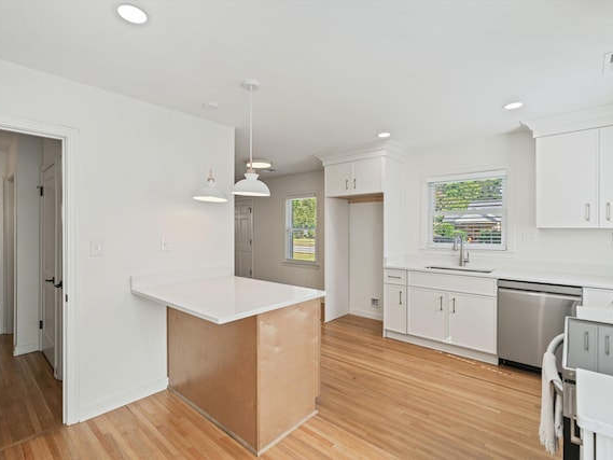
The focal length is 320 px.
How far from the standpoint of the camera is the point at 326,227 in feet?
15.8

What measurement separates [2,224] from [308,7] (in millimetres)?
4887

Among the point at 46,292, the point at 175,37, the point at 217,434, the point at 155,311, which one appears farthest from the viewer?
the point at 46,292

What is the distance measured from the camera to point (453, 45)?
191 centimetres

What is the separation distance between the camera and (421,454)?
202 centimetres

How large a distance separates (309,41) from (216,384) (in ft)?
7.78

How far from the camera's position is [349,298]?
17.3ft

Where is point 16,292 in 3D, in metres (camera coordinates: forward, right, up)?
(3.58, -3.27, -0.71)

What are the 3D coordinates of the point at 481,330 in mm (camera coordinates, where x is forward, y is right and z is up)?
(3401, 1849, -1062)

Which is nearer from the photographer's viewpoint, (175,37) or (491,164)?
(175,37)

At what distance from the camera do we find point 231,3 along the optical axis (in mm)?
1548

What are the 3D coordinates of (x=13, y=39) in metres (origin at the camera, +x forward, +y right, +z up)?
(1.81, -1.68, 1.09)

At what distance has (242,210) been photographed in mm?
7062

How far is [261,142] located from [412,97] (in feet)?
6.49

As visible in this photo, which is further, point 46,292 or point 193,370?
point 46,292

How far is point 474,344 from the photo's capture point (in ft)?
11.3

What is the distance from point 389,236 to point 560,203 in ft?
5.93

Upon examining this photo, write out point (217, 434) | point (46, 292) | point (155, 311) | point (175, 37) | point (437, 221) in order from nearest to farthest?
point (175, 37) → point (217, 434) → point (155, 311) → point (46, 292) → point (437, 221)

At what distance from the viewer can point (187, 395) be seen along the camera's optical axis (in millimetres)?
2621

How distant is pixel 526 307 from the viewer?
10.2 ft

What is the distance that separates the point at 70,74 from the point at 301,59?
1634 mm

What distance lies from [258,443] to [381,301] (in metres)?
3.26

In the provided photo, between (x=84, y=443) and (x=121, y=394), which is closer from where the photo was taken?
(x=84, y=443)
